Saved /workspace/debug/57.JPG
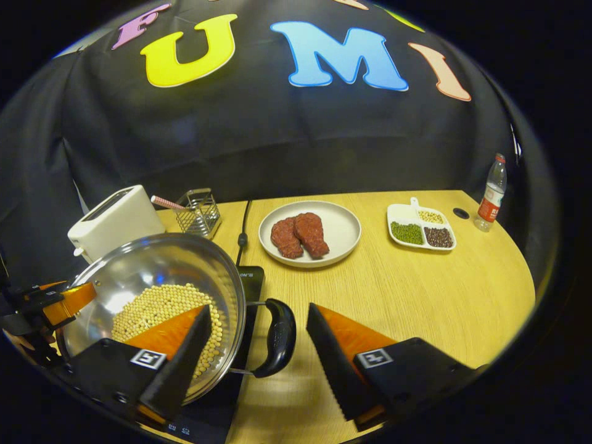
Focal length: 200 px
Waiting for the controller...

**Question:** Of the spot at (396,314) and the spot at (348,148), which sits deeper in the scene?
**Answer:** The spot at (348,148).

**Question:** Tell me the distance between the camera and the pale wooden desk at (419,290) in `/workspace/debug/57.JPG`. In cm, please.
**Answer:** Approx. 27.0 cm.

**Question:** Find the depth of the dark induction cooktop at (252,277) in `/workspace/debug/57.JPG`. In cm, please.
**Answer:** Approx. 25.7 cm.

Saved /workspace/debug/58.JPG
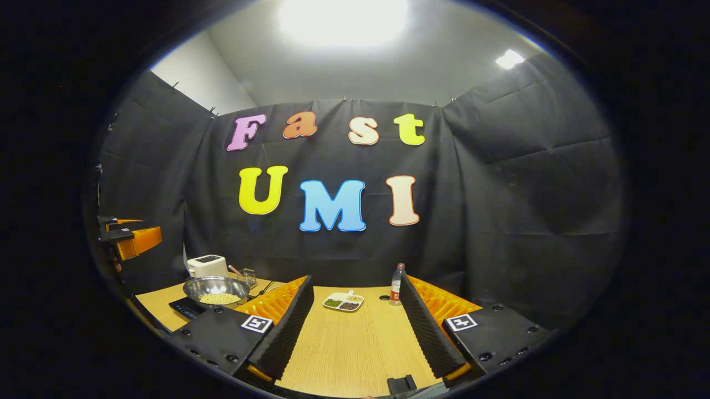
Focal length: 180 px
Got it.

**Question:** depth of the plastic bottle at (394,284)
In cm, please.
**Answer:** Approx. 64.6 cm.

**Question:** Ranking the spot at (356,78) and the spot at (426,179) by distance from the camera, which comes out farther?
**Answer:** The spot at (356,78).

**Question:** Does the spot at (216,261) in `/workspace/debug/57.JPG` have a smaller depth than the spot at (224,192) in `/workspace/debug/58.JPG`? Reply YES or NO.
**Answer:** YES.

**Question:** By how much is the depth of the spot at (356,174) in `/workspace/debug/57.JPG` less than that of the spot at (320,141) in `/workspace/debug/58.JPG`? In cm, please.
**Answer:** 44.4 cm.

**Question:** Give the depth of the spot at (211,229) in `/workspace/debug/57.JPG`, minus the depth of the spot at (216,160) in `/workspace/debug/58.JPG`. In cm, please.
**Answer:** -47.6 cm.

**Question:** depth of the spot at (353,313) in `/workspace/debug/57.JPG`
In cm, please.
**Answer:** Approx. 26.0 cm.

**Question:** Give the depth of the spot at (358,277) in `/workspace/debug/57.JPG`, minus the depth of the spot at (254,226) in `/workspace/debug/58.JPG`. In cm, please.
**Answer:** -58.8 cm.

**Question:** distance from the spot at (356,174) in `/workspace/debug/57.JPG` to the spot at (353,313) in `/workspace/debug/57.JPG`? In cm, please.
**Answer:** Approx. 44.7 cm.

